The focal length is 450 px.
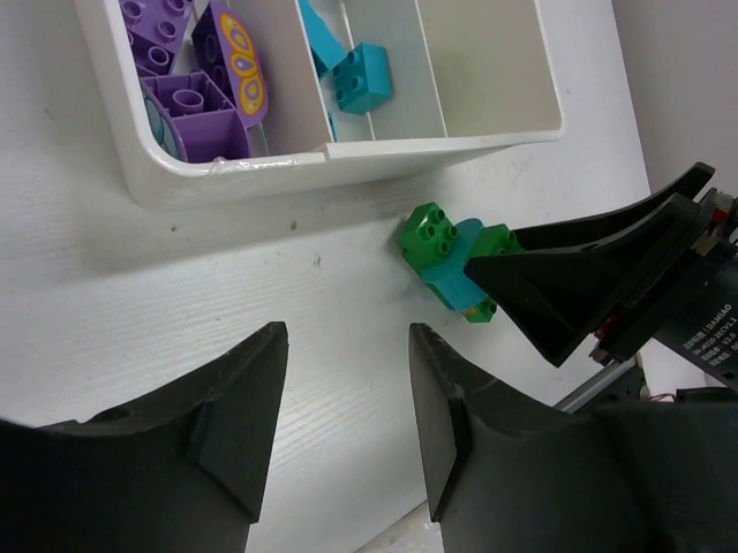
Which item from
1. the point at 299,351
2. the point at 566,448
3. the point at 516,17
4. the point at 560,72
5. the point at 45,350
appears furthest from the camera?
the point at 560,72

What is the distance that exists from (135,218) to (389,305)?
6.61 inches

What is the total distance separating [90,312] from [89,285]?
0.51 inches

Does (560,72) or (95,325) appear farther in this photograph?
(560,72)

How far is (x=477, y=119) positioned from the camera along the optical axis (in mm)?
344

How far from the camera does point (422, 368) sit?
0.414 feet

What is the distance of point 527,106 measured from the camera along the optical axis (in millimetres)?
314

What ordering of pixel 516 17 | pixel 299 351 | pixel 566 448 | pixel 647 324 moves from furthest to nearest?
pixel 516 17
pixel 299 351
pixel 647 324
pixel 566 448

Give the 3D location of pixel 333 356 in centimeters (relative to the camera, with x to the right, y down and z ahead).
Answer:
(-2.4, 4.7, 28.6)

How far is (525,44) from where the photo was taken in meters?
0.30

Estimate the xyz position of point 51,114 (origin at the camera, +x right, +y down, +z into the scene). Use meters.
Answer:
(-0.148, -0.078, 0.206)

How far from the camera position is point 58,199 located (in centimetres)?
20.5

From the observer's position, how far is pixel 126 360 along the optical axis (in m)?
0.21

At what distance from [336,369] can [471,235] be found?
0.13 meters

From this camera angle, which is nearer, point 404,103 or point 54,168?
point 54,168

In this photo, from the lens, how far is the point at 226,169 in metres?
0.16

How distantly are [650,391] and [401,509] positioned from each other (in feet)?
1.35

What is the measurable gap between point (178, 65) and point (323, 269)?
139 millimetres

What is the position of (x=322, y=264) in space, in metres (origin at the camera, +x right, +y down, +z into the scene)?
(-0.031, -0.012, 0.287)

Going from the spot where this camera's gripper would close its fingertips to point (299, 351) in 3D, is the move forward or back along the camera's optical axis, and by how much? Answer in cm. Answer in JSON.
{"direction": "forward", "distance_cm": 12.2}

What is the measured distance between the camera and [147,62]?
0.21 metres

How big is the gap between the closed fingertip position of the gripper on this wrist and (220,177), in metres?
0.08

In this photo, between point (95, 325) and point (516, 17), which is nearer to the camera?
point (95, 325)

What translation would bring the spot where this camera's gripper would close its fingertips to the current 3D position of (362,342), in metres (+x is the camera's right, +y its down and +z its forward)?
(0.000, 0.024, 0.151)

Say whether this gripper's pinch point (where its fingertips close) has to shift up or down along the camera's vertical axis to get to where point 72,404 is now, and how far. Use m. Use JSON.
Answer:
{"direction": "down", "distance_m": 0.039}

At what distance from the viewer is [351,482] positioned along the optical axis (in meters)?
0.28

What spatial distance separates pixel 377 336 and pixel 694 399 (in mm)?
304
